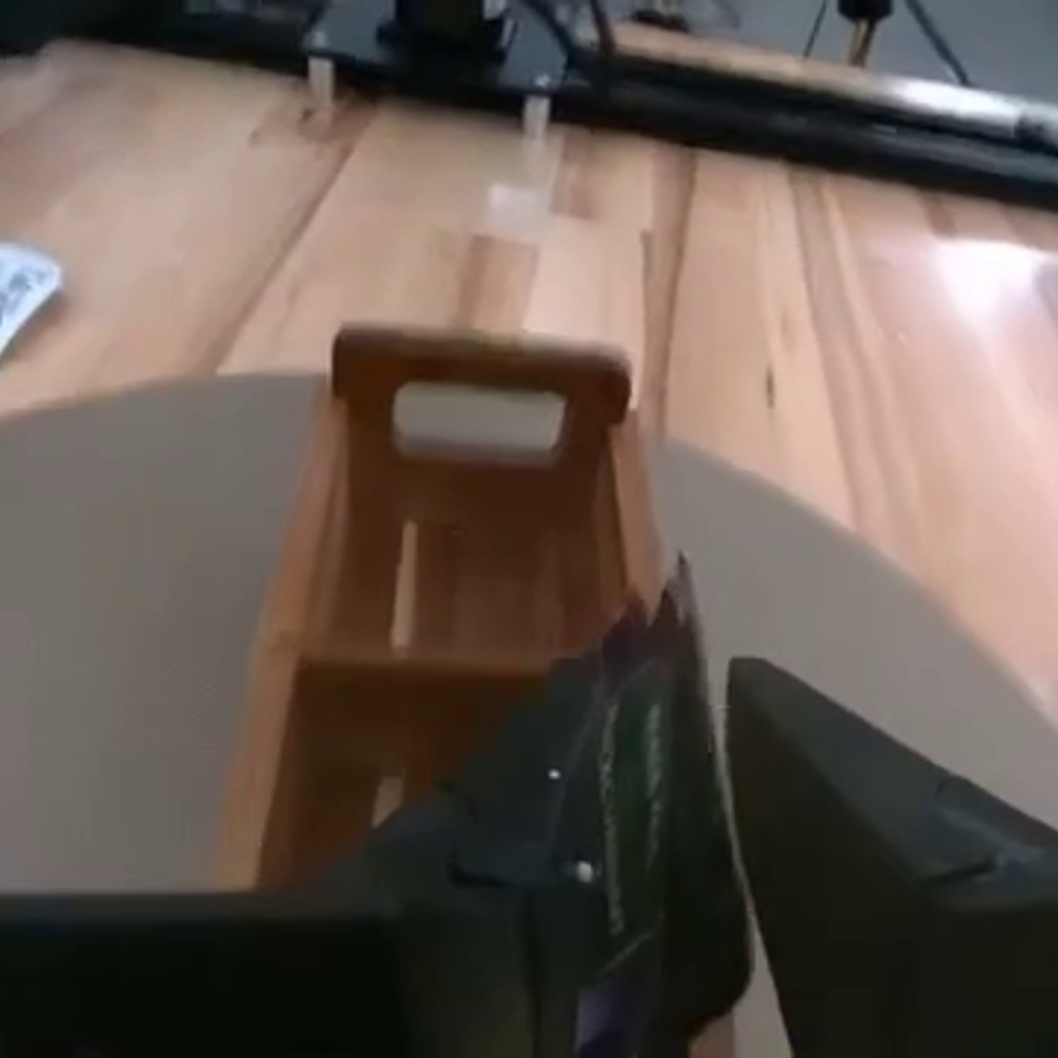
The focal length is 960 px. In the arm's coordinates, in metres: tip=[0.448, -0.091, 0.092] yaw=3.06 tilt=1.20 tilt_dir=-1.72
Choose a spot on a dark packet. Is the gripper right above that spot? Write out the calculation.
Dark packet: at (636, 809)
Spot straight below the gripper: (552, 1033)
Gap right in the picture ≈ -0.006 m (measured in the arm's xy plane; from this camera angle, the point appears right of the landing spot)
Gap up in the picture ≈ -0.016 m (measured in the arm's xy plane; from this camera angle, the point appears above the landing spot)
Picture right, in the arm's axes = (cos(yaw), sin(yaw)) = (cos(3.06), sin(3.06)) = (-0.997, 0.082)
Picture up, in the arm's axes = (-sin(yaw), cos(yaw)) = (-0.082, -0.997)
Move = gap right * picture right + gap up * picture up = -0.006 * (-0.997, 0.082) + (-0.016) * (-0.082, -0.997) = (0.007, 0.015) m
Target = tip + move = (0.448, -0.091) + (0.007, 0.015) = (0.455, -0.076) m
Distance to move = sqrt(0.007^2 + 0.015^2) = 0.017 m
Lined up (within 0.02 m)? 0.017 < 0.02, so yes
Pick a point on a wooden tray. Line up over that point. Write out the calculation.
Wooden tray: at (439, 603)
Spot straight below the gripper: (552, 1033)
Gap right in the picture ≈ -0.033 m
Gap up in the picture ≈ 0.096 m
Picture right, in the arm's axes = (cos(yaw), sin(yaw)) = (cos(3.06), sin(3.06)) = (-0.997, 0.082)
Picture up, in the arm's axes = (-sin(yaw), cos(yaw)) = (-0.082, -0.997)
Move = gap right * picture right + gap up * picture up = -0.033 * (-0.997, 0.082) + 0.096 * (-0.082, -0.997) = (0.025, -0.098) m
Target = tip + move = (0.448, -0.091) + (0.025, -0.098) = (0.473, -0.189) m
Distance to move = sqrt(0.025^2 + (-0.098)^2) = 0.101 m
Lined up before moving (within 0.02 m)? 0.101 >= 0.02, so no
